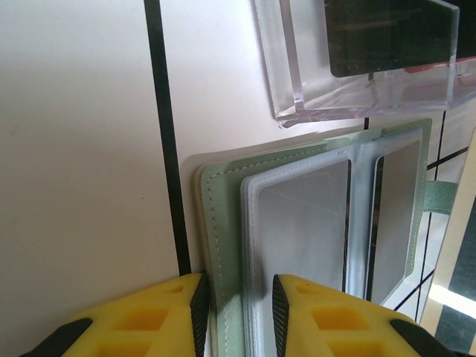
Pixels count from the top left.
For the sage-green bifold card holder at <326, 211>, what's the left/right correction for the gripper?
Right 3.3 centimeters.

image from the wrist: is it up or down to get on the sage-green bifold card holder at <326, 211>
Up.

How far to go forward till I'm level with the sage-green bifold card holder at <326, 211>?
2.8 centimeters.

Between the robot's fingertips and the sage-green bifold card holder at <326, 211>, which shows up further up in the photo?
The sage-green bifold card holder at <326, 211>.

